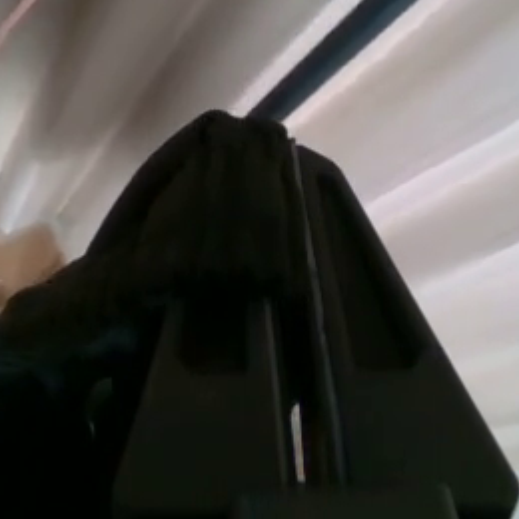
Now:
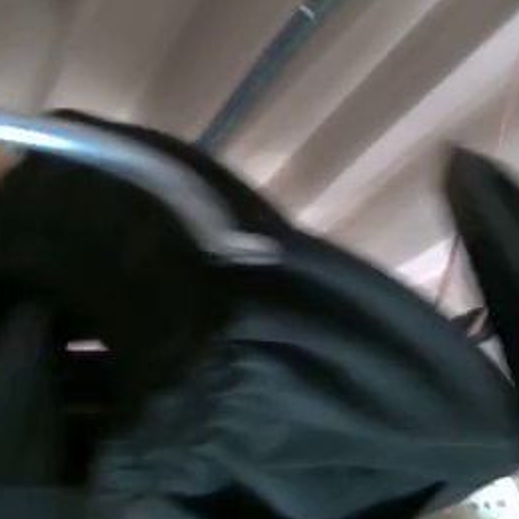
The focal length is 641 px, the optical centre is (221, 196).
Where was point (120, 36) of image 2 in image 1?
out of view
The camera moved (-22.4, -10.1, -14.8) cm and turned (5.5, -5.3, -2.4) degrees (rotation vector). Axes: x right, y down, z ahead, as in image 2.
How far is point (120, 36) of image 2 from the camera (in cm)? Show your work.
Same point in image 1: out of view, so can't triangulate
Estimated depth ≈ 100.6 cm
